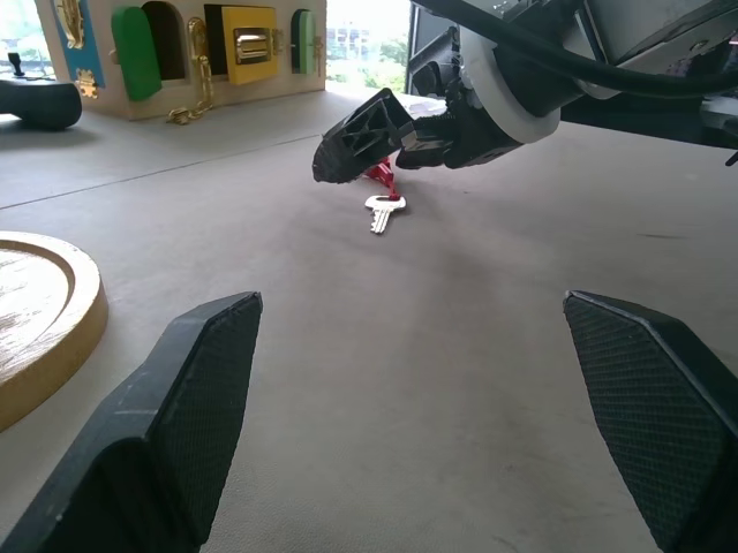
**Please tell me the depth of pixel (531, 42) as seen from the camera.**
Around 146 millimetres.

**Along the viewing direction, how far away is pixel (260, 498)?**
Around 109 millimetres.

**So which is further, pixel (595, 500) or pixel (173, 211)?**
Pixel (173, 211).

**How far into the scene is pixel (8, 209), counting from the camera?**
Around 243 millimetres.

